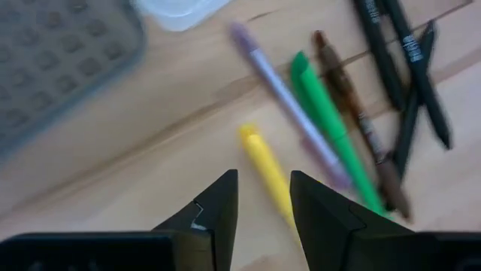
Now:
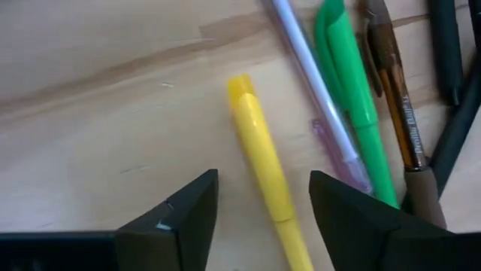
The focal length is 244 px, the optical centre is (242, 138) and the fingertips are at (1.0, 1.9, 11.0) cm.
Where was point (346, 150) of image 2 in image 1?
[328, 157]
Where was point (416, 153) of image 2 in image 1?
[376, 152]
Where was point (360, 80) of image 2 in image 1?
[328, 107]
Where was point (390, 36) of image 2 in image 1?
[341, 74]
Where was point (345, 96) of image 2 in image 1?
[320, 120]
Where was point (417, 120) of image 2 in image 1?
[376, 127]
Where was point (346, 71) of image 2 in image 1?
[317, 103]
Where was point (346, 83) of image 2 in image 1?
[318, 111]
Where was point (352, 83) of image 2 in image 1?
[323, 110]
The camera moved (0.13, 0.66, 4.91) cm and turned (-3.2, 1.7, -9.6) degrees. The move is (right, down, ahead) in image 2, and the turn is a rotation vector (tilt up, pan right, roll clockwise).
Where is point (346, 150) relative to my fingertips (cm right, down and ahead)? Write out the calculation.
Same point in image 1: (328, 157)
Lens distortion: small
Without the rotation = (328, 157) rotated by (3.2, -1.7, 9.6) degrees = (316, 157)
Disparity in x = 316 - 346 = -30 px
Pixels from centre = 316 - 242 = 74 px
Depth = (focal length × move right - pixels from centre × move ahead) / disparity = (244 × 0.13 - 74 × 4.91) / (-30) = (31.72 - 363.34) / (-30) = -331.62 / (-30) = 11.1 cm
Right of the camera = (x - centre x) × depth / focal length = (346 - 242) × 11.1 / 244 = 4.7 cm
Down from the camera = (y - centre y) × depth / focal length = (150 - 138) × 11.1 / 244 = 0.5 cm
Offset = (right, down, depth) - fingertips = (4.7, 0.5, 11.1) - (1.0, 1.9, 11.0) = (3.7, -1.4, 0.1) cm
Between the fingers? maybe
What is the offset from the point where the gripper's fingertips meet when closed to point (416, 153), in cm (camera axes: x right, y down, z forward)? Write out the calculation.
Same point in image 1: (376, 152)
Lens distortion: small
Without the rotation = (376, 152) rotated by (3.2, -1.7, 9.6) degrees = (363, 159)
Disparity in x = 363 - 416 = -53 px
Pixels from centre = 363 - 242 = 121 px
Depth = (focal length × move right - pixels from centre × move ahead) / disparity = (244 × 0.13 - 121 × 4.91) / (-53) = (31.72 - 594.11) / (-53) = -562.39 / (-53) = 10.6 cm
Right of the camera = (x - centre x) × depth / focal length = (416 - 242) × 10.6 / 244 = 7.6 cm
Down from the camera = (y - centre y) × depth / focal length = (153 - 138) × 10.6 / 244 = 0.7 cm
Offset = (right, down, depth) - fingertips = (7.6, 0.7, 10.6) - (1.0, 1.9, 11.0) = (6.6, -1.2, -0.4) cm
Between the fingers? no
